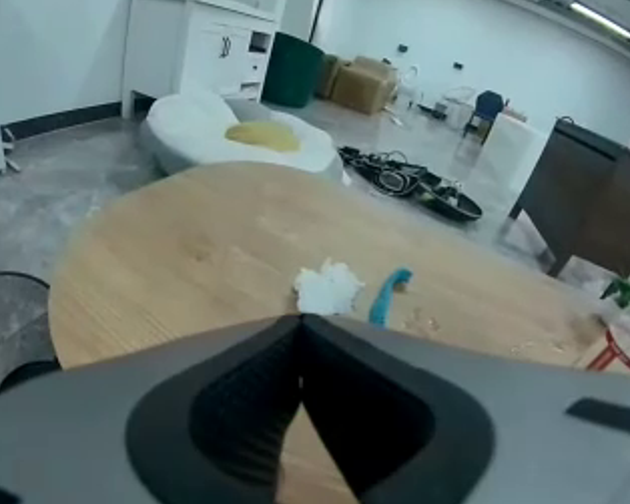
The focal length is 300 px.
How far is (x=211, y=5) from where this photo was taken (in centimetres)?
109.5

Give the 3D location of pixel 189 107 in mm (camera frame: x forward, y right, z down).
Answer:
(1232, -595, -658)

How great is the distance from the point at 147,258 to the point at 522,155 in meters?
3.070

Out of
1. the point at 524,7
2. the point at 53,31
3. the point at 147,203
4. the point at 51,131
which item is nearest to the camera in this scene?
the point at 147,203

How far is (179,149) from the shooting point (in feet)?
3.050

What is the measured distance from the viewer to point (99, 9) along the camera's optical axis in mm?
957

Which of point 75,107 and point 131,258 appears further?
point 75,107

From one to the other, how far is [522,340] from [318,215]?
0.319m

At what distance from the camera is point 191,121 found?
1.159 meters

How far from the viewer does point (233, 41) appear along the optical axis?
4.754ft

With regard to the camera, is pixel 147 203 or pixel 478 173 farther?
pixel 478 173

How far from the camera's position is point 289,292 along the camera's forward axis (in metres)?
0.316

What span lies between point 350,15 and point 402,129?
9.698 ft

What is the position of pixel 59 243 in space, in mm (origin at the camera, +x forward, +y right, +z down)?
(739, -750, 18)

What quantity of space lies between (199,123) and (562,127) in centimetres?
207.5

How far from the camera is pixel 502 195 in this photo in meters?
2.355

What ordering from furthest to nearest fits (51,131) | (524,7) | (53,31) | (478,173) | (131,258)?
(524,7) → (478,173) → (51,131) → (53,31) → (131,258)

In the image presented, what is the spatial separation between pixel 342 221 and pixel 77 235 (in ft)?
1.123

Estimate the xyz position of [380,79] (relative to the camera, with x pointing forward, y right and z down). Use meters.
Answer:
(3.162, 0.815, -2.014)

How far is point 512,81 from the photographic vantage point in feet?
14.334

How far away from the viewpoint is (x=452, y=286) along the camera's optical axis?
40.2 cm

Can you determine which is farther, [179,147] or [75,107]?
[75,107]

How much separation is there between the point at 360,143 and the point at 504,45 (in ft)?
14.345
